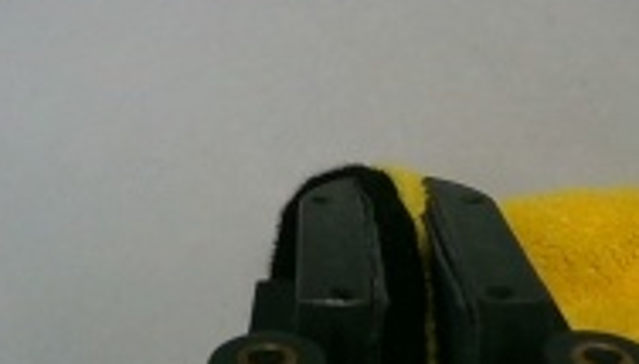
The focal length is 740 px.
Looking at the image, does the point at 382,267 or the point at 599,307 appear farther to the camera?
the point at 599,307

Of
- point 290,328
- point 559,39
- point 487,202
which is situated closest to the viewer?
point 290,328

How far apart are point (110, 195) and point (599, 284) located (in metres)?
0.102

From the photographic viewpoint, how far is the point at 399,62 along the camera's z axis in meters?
0.171

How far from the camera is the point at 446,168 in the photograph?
0.506 ft

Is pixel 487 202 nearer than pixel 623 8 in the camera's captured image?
Yes

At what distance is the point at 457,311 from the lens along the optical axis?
8.2 centimetres

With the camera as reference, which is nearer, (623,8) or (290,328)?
(290,328)

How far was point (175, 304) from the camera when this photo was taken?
14.6 centimetres

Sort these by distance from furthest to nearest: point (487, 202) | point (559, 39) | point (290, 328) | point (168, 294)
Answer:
point (559, 39) > point (168, 294) > point (487, 202) > point (290, 328)

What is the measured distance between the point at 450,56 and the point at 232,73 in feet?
0.168

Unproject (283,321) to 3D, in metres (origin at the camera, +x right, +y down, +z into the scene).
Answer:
(-0.004, 0.016, 0.082)

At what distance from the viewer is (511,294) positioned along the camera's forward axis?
7.8 cm

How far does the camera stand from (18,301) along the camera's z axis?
15.1 cm

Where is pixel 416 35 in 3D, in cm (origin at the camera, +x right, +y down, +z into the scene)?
(2.3, -3.4, 17.5)

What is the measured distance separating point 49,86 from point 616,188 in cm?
13.3

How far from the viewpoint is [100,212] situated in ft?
0.525

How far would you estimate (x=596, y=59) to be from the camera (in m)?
0.164

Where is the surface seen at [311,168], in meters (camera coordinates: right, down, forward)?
(-0.002, -0.003, 0.159)

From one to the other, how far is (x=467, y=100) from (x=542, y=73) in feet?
0.059

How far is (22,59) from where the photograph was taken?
0.617 ft

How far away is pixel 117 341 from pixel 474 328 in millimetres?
89

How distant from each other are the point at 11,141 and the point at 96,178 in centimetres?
2.6
